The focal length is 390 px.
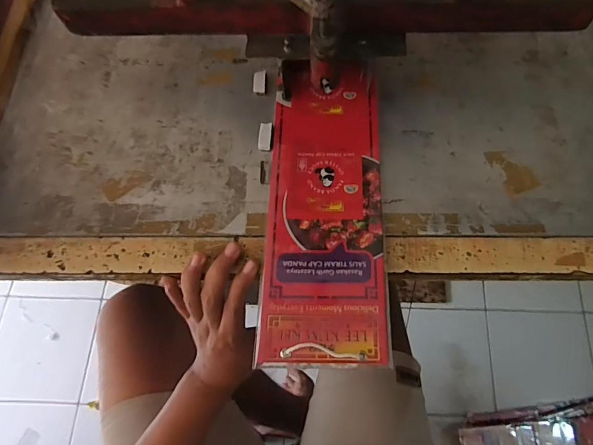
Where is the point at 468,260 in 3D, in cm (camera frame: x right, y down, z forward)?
(15.6, 3.4, 34.2)

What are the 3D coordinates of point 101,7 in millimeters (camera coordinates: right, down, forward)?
(-174, -193, 366)

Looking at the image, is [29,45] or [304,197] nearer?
[304,197]

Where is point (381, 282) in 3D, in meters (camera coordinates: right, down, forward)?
(0.074, 0.052, 0.330)

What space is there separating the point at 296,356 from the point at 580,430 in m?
1.141

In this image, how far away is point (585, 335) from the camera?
114.0cm

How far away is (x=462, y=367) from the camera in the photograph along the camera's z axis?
3.603ft

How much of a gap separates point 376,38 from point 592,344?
48.81 inches

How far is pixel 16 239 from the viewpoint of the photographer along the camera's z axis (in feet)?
1.258

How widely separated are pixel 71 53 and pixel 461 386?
117.0 centimetres

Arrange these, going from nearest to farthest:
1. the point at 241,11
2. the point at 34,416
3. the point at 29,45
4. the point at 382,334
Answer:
the point at 382,334 < the point at 241,11 < the point at 29,45 < the point at 34,416

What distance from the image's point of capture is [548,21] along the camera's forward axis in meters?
0.329

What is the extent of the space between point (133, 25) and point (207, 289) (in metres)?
0.252

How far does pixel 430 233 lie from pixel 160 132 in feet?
0.936

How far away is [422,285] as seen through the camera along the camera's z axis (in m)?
1.161

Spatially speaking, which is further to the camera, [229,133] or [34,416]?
[34,416]

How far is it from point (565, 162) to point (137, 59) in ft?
1.512

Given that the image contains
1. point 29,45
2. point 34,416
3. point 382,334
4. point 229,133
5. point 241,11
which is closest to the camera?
point 382,334

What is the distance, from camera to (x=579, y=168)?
35.7cm

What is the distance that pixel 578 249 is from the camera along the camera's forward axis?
1.097 feet

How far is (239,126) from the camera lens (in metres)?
0.403

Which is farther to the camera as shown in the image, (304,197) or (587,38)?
(587,38)

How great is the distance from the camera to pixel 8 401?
1.240 meters
